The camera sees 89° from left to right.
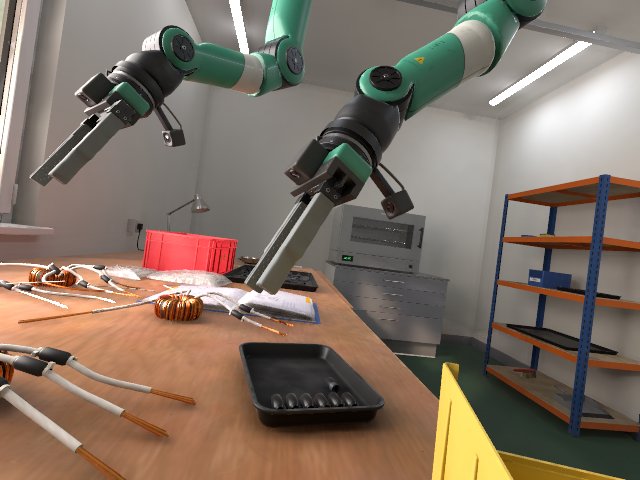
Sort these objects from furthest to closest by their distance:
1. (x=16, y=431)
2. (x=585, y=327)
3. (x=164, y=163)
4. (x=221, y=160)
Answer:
(x=221, y=160)
(x=164, y=163)
(x=585, y=327)
(x=16, y=431)

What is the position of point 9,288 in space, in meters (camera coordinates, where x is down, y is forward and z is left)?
(0.105, 0.703, 0.670)

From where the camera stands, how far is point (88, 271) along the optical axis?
1.138m

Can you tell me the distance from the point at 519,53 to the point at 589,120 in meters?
0.802

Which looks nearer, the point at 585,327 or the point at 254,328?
the point at 254,328

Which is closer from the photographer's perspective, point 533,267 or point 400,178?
point 533,267

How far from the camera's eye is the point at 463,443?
175 millimetres

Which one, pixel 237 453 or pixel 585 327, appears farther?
pixel 585 327

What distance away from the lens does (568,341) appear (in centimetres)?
241.7

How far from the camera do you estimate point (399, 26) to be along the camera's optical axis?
2519mm

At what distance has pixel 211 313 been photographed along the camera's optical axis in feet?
2.588

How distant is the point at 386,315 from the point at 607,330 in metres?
1.602

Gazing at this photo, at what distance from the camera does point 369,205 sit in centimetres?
370.9

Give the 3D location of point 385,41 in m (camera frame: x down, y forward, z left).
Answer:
(-1.658, 2.720, -0.547)

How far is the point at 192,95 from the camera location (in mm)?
3011

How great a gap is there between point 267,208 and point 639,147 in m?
3.108

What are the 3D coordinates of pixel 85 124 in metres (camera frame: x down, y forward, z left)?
(-0.159, 0.447, 0.322)

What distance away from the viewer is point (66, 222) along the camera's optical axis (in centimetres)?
151.7

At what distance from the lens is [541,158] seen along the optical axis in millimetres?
3152

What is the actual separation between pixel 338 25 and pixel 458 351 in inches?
131.32

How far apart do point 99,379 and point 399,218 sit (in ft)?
9.786

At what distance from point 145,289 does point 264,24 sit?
8.555ft

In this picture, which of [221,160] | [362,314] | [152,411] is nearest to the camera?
[152,411]
